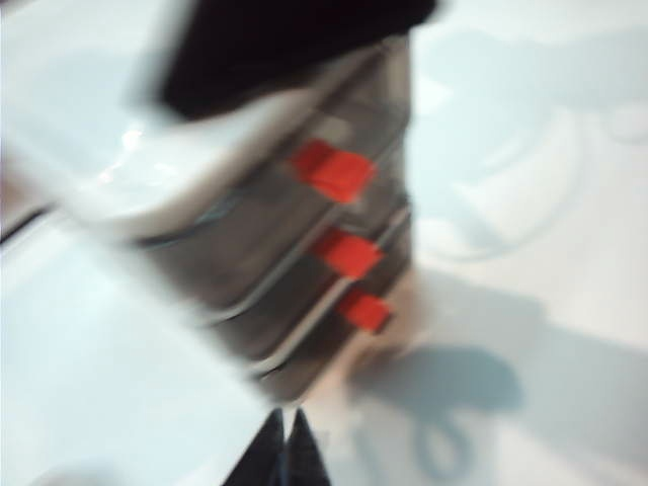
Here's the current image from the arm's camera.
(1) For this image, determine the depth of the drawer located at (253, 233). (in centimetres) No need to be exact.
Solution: 15 cm
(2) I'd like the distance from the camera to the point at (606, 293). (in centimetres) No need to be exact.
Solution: 25 cm
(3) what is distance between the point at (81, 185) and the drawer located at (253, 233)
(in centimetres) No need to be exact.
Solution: 5 cm
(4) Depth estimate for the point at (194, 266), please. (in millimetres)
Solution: 142 mm
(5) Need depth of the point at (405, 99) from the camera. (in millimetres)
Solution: 183 mm
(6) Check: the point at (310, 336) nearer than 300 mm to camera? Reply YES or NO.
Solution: YES
